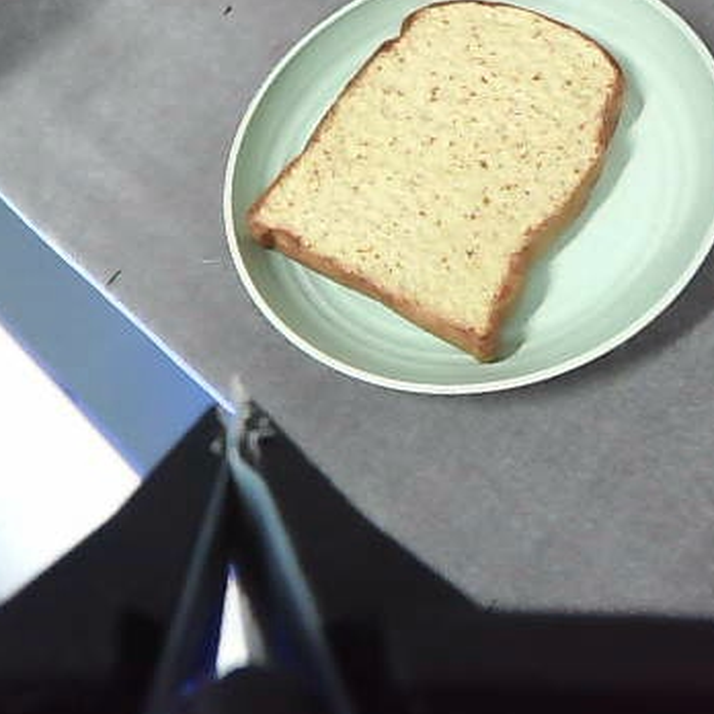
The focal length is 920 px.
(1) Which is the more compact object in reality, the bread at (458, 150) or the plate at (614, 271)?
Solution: bread
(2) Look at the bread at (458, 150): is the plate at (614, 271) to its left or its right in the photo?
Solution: right
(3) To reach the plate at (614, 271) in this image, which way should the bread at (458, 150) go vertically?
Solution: down
